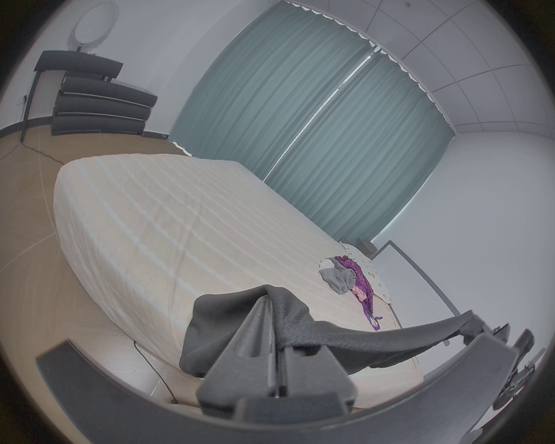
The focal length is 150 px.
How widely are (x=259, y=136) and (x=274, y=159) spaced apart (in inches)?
13.63

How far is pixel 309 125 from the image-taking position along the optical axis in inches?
60.91

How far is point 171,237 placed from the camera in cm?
34.5

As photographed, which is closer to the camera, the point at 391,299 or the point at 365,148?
the point at 391,299

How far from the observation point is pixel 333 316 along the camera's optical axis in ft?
1.739

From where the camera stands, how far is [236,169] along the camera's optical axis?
49.71 inches

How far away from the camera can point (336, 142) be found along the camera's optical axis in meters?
1.571

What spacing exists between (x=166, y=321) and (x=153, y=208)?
30.9 cm

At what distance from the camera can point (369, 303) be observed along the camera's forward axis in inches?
30.57

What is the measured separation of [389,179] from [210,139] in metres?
2.409

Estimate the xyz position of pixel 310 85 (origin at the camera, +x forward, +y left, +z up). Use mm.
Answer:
(1368, -398, 1609)

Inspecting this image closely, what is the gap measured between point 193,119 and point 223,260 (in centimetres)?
221.7

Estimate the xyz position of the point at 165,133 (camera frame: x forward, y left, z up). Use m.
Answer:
(1.701, 1.659, 1.322)

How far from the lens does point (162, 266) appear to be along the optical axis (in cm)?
27.4

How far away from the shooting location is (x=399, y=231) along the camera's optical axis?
5.087 feet

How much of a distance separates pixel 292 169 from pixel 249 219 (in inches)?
49.47

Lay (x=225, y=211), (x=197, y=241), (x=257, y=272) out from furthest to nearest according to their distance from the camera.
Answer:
(x=225, y=211) > (x=257, y=272) > (x=197, y=241)

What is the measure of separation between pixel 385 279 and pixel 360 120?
71.92 inches

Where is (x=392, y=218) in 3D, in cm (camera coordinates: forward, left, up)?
(178.1, -162.2, 4.5)

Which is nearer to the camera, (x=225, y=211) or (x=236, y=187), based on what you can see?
(x=225, y=211)

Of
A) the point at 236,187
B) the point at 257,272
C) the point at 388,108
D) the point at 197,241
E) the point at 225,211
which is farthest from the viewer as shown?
the point at 388,108

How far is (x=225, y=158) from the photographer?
1812mm

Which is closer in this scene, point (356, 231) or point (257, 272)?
point (257, 272)
